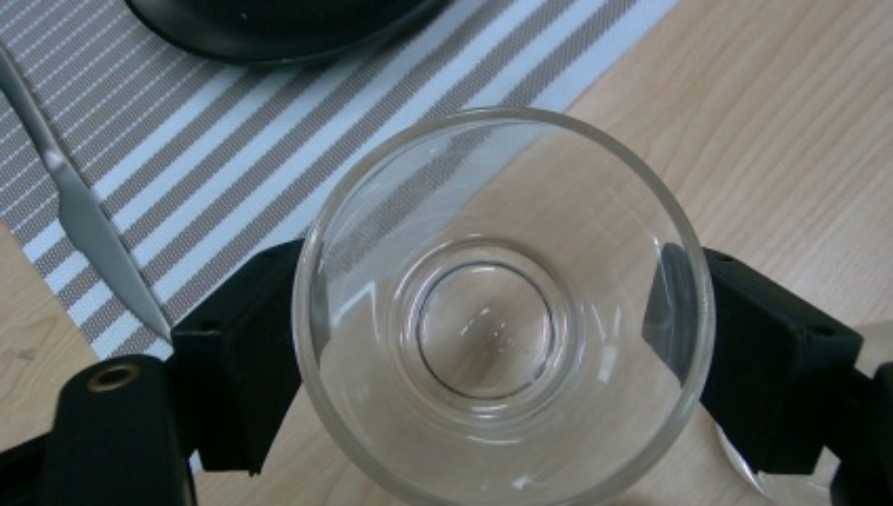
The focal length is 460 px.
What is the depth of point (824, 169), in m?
0.195
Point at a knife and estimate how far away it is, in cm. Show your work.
Location: (83, 216)
Opposite edges: (59, 208), (90, 190)
Apparent size = sqrt((90 - 59)**2 + (208 - 190)**2) = 36 px
True size ~ 1.8 cm
Depth = focal length * true size / apparent size = 460 * 1.8 / 36 = 23.0 cm
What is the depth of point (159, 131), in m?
0.237
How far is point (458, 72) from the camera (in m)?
0.224
